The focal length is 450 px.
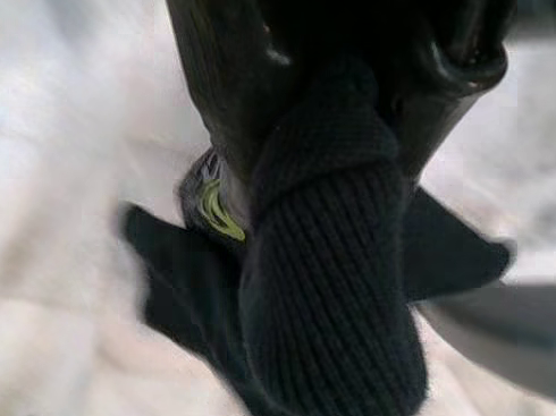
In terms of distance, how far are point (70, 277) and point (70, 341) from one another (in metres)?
0.13

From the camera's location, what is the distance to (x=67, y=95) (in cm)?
70.6

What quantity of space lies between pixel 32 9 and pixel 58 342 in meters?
0.54

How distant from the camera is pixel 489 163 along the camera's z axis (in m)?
0.83

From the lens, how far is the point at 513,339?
29.1 centimetres

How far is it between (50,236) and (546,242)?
0.91m

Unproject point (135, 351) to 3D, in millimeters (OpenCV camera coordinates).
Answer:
(-261, 265, 829)

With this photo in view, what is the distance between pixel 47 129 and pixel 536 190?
2.816 ft

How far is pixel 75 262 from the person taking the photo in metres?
0.78

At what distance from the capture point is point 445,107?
0.07 meters

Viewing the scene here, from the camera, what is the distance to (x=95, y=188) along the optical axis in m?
0.74

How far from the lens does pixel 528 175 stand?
836 millimetres

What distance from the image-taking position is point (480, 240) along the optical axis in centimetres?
23.8

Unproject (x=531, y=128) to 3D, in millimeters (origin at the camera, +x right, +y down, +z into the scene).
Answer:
(467, -146, 818)

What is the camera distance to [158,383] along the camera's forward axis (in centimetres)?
84.8

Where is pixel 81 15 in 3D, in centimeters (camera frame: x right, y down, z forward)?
(-28.1, -27.6, 68.4)

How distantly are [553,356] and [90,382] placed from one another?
0.80m

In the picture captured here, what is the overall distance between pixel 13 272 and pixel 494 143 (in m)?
0.87
